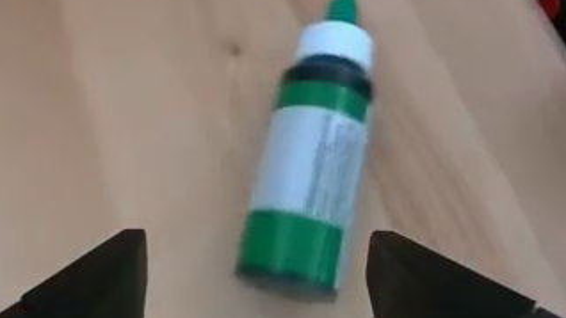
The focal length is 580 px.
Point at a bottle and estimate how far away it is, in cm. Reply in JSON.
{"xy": [301, 206], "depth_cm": 18.3}
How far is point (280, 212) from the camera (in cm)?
18.4
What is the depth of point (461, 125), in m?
0.228
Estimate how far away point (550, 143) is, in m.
0.223
